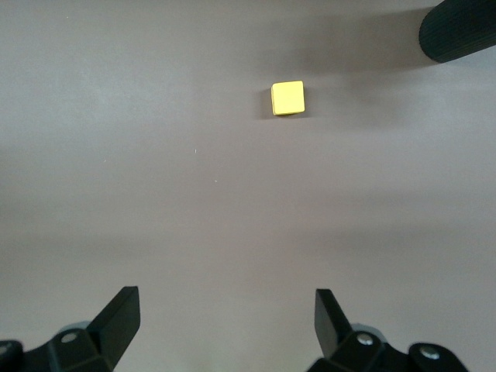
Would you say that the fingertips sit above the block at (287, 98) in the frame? no
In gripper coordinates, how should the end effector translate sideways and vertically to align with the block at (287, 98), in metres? right: 0.075, then up: 0.165
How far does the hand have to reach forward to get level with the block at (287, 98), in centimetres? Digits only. 34.7
